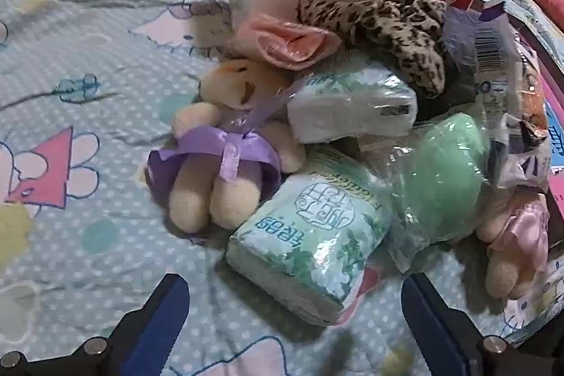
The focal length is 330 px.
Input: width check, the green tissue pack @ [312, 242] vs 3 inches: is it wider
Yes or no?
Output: no
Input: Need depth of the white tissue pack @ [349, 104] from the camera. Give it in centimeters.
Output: about 12.9 centimeters
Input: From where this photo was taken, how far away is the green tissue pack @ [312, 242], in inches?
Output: about 4.8 inches
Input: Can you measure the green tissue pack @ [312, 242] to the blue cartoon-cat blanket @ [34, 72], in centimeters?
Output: about 19.9 centimeters
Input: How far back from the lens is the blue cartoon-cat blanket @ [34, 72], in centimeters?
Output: about 14.9 centimeters
